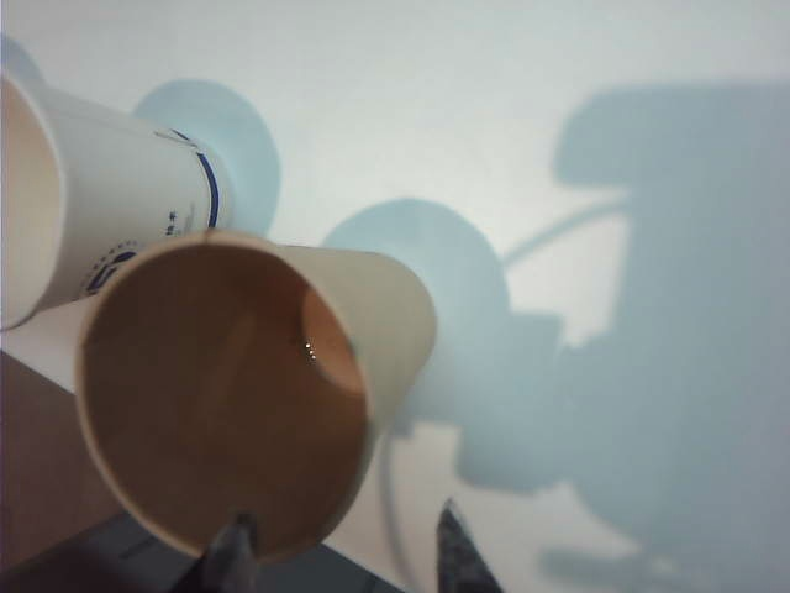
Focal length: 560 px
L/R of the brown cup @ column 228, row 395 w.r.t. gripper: Left.
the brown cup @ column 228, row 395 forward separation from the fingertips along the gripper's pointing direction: 6.8 cm.
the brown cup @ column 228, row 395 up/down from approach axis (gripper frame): Down 3.5 cm.
